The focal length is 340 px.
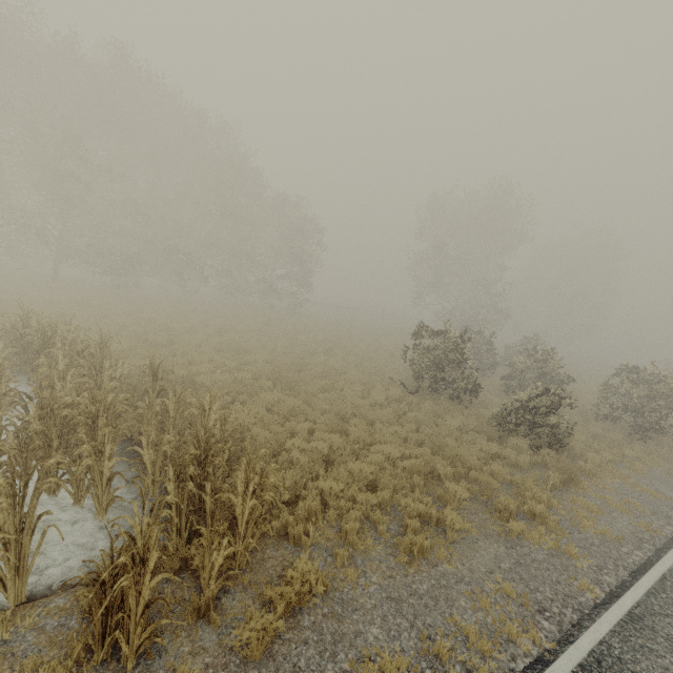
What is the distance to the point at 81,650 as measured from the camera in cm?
366

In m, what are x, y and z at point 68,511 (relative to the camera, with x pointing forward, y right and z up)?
(6.13, -4.88, -3.19)

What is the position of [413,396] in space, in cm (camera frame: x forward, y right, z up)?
(1508, 346, -271)

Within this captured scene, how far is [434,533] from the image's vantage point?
22.6ft

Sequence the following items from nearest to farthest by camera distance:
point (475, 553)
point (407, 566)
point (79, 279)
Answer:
point (407, 566) < point (475, 553) < point (79, 279)

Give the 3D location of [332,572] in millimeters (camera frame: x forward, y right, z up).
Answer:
(5492, -60, -3853)

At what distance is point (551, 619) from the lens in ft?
17.6

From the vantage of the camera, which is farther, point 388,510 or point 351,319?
point 351,319

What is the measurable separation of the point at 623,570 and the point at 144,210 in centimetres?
3248

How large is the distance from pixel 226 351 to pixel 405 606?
42.8ft

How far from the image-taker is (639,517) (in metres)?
9.05

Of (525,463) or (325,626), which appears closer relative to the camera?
(325,626)

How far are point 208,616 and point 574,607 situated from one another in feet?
19.5

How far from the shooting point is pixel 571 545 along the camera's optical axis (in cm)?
726

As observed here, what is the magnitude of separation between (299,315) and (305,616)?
100ft

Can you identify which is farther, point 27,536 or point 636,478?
point 636,478

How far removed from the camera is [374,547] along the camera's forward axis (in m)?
6.21

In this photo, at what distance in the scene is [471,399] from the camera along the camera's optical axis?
14.8 m

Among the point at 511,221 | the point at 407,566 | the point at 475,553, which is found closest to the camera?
the point at 407,566

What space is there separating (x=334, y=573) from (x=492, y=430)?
9.03 m

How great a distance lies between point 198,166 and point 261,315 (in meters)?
14.6

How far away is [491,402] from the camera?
676 inches
